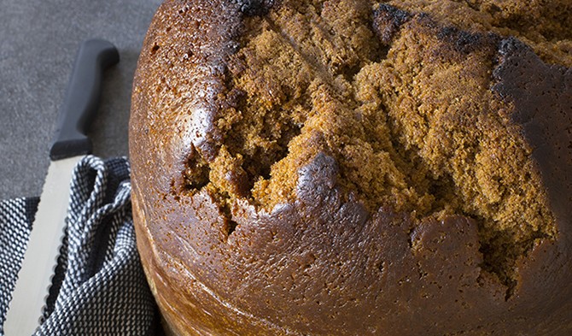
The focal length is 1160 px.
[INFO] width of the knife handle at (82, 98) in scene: 3.2 cm
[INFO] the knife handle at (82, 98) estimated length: 12.0 cm
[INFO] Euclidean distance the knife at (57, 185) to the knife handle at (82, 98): 12.8 cm
